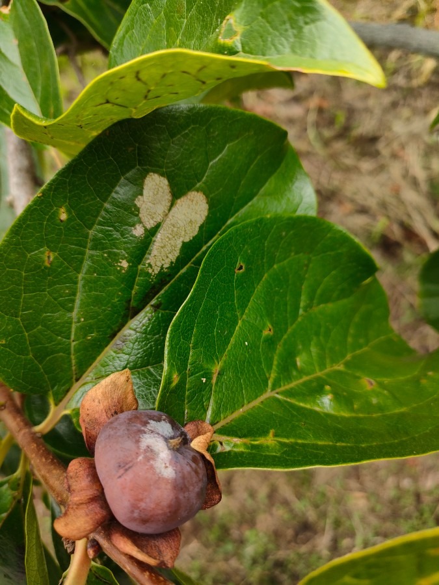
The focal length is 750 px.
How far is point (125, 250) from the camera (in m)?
0.30
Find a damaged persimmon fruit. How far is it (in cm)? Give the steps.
Pixel: (150, 471)
Endpoints: (121, 414), (176, 526)
Size in the image = √((176 - 121)² + (526 - 414)²) = 125 px
Actual size ≈ 4.2 cm
Depth = focal length · actual size / size in the image = 750 · 4.2 / 125 = 25.2 cm
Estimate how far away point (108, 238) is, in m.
0.30
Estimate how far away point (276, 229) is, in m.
0.30
